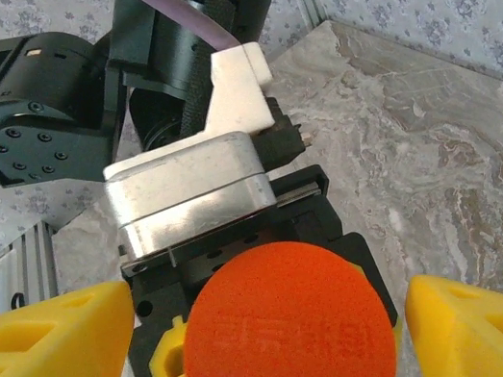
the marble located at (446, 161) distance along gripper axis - 35.5 cm.
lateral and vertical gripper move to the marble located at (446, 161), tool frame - Right by 23.1 cm; down by 13.8 cm.
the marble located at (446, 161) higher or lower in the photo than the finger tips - Higher.
